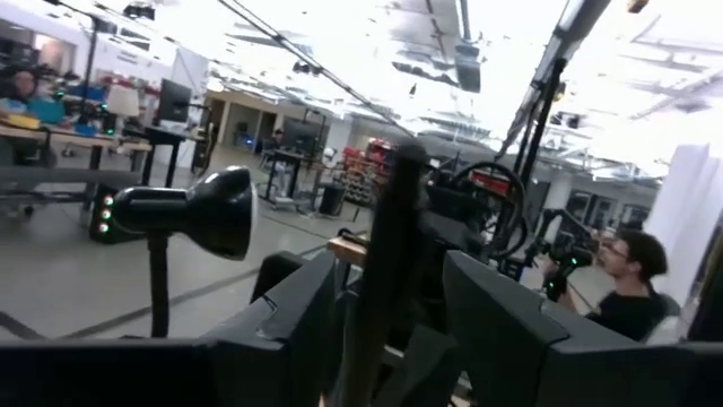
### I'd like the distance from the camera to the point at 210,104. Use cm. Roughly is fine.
545cm

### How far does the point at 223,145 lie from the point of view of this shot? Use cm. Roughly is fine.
550cm

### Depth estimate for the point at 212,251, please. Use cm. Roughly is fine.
48cm

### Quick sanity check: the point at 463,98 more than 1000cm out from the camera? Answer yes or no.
No

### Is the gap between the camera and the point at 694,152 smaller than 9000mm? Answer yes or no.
Yes

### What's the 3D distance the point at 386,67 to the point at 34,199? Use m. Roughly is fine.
4.44m

